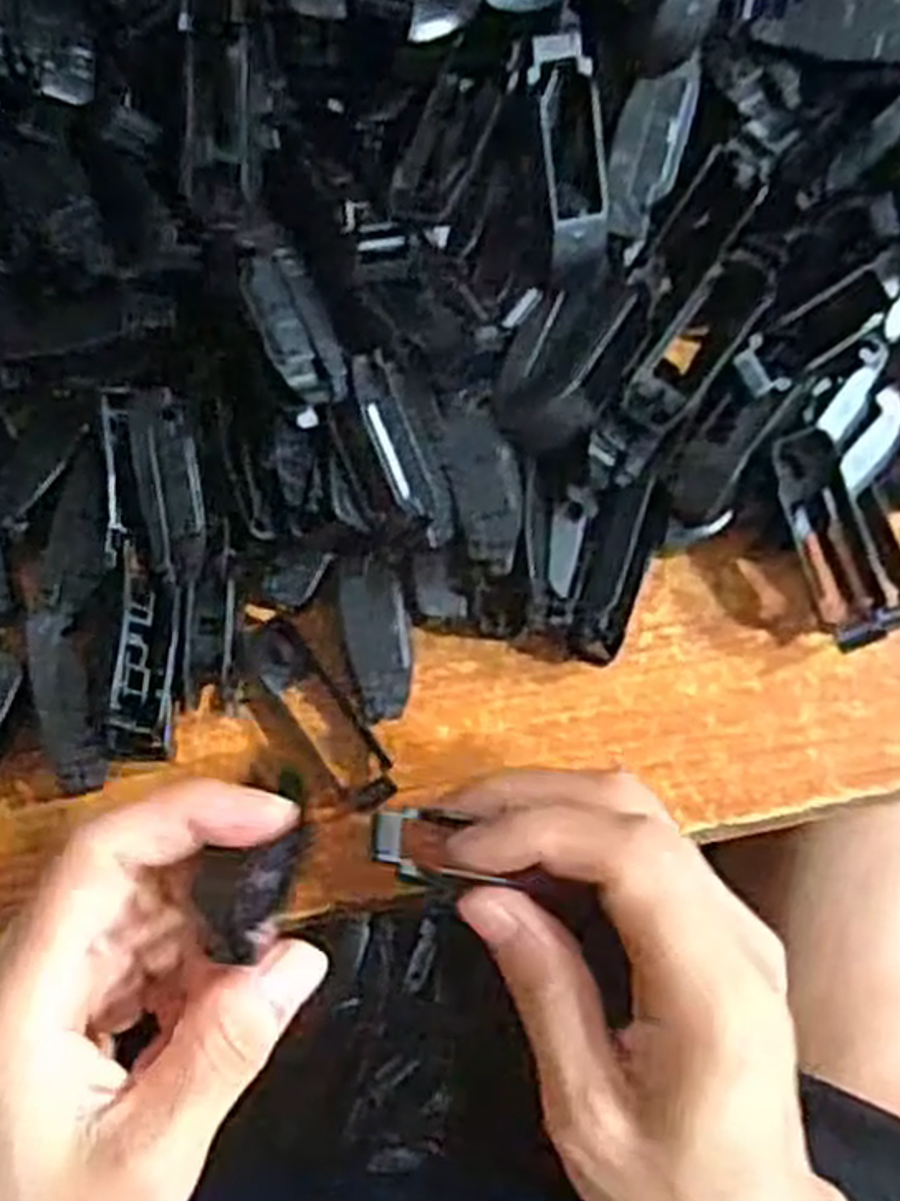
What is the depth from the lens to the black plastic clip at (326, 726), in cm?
32.6
